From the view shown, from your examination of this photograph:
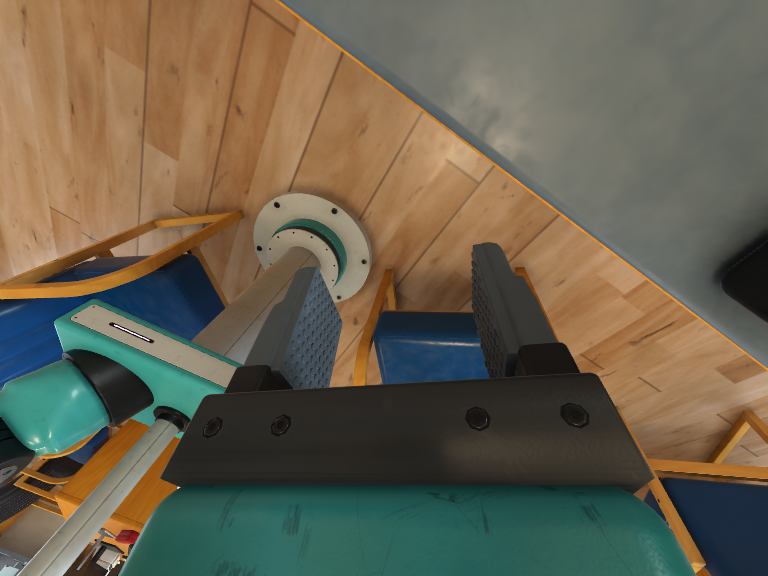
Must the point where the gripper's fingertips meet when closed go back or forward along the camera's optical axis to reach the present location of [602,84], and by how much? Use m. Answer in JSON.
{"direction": "forward", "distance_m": 0.103}

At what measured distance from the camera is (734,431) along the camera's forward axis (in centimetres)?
142.5

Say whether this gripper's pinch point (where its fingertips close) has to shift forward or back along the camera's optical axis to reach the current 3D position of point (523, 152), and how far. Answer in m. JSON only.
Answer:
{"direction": "forward", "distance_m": 0.139}

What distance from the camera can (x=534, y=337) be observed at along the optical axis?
0.248 ft

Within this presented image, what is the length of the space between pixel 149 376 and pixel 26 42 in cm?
144.5

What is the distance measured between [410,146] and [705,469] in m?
1.810

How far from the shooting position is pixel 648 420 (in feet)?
4.991

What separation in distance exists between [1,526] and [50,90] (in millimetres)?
7114

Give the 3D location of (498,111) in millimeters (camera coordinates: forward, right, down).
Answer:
(256, 103, -158)

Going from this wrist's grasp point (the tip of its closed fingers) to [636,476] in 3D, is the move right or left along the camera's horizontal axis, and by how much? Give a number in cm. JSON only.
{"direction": "right", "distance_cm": 3.4}

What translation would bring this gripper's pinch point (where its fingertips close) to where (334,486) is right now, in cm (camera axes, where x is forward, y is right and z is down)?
(-7.5, -1.7, 3.9)

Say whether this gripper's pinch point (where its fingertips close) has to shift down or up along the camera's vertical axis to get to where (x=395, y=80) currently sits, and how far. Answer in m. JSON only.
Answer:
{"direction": "up", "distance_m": 0.188}

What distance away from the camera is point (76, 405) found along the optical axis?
511 mm

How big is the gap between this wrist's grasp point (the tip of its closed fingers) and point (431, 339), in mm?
752

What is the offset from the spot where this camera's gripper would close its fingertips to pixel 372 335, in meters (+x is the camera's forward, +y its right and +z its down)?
(0.800, -0.044, 0.155)

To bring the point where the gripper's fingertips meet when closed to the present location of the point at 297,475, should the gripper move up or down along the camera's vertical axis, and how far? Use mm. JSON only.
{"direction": "down", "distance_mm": 37}

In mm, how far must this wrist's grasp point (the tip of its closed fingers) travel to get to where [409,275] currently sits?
1171

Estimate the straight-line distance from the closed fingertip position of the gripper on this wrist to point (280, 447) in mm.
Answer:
83

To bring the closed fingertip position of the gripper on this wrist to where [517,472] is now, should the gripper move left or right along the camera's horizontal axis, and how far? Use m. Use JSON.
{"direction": "right", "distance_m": 0.016}

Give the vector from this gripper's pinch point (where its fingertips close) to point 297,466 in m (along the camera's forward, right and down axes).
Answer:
(-0.074, -0.024, 0.036)
